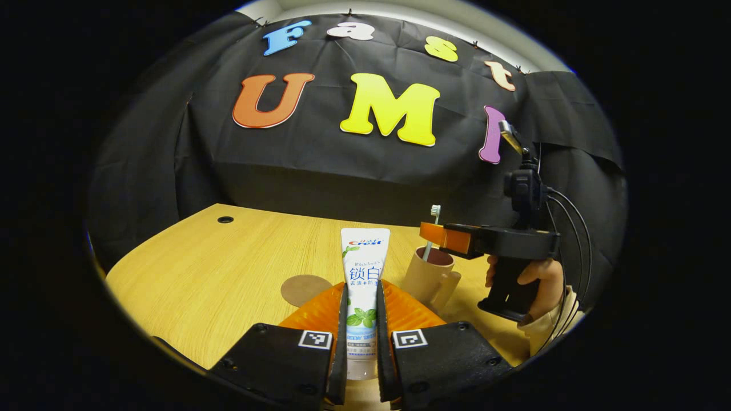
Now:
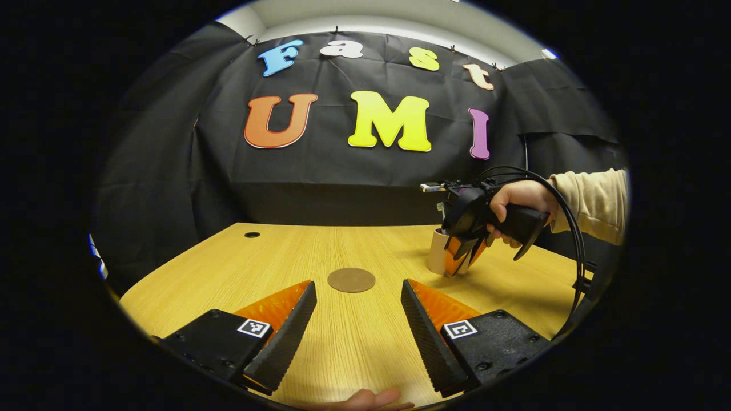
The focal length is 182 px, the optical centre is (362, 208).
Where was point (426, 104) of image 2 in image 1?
[436, 94]
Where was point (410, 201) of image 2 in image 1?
[402, 200]
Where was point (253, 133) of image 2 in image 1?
[241, 112]
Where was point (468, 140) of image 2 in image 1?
[478, 139]
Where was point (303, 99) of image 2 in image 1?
[298, 78]
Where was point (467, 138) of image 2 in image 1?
[478, 138]
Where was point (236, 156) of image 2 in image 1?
[221, 135]
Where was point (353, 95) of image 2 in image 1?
[353, 76]
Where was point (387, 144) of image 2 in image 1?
[384, 132]
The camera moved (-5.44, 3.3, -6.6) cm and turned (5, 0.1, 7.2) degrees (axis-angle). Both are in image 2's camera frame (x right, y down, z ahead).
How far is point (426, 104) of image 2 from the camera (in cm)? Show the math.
Same point in image 1: (436, 94)
Lens distortion: too large to triangulate
Depth by eye ~ 62.5 cm
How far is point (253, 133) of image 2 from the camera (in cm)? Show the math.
Same point in image 1: (241, 112)
Lens distortion: too large to triangulate
Depth by eye ~ 53.9 cm
